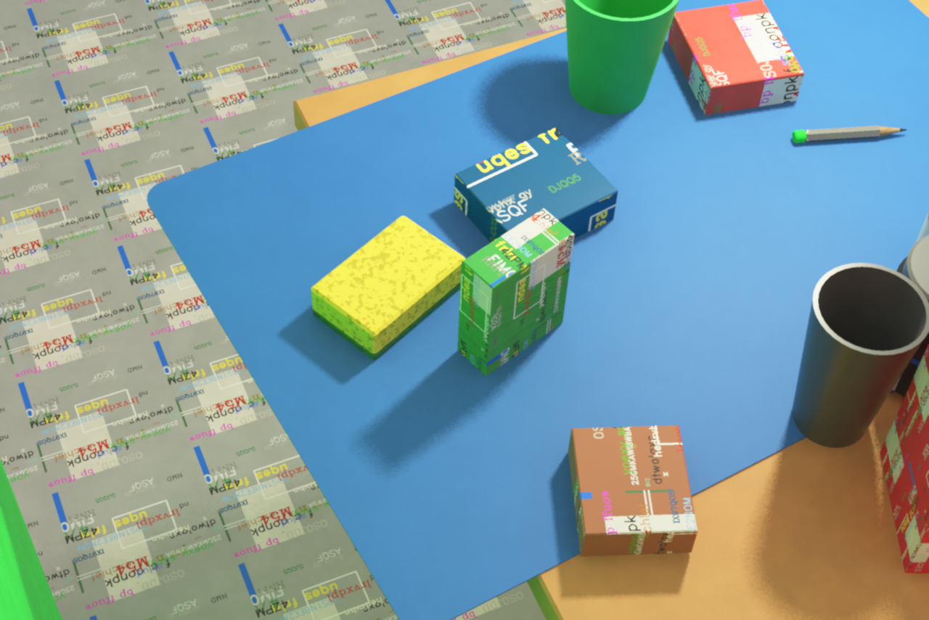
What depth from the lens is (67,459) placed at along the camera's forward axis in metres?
1.753

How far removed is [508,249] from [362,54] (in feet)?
4.316

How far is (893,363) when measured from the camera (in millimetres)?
885

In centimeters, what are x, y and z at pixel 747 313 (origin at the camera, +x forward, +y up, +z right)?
(103.6, -0.3, 19.4)

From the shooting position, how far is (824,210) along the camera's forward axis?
1.099m

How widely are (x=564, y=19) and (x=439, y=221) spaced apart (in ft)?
4.108

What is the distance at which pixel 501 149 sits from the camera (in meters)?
1.127

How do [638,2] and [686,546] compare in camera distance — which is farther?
[638,2]

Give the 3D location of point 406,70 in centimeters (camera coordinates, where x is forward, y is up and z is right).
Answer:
(218.4, 34.8, -8.5)

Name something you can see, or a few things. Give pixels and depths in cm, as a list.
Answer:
- pencil (842,133): 113.8 cm

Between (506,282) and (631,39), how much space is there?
0.251 meters

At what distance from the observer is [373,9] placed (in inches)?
89.16

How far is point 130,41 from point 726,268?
1376mm

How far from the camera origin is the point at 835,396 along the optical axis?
92.1 centimetres

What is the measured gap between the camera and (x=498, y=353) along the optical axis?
98.7 centimetres

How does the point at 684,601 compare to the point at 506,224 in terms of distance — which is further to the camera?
the point at 506,224

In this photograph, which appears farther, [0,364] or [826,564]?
[0,364]

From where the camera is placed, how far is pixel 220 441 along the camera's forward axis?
1775mm
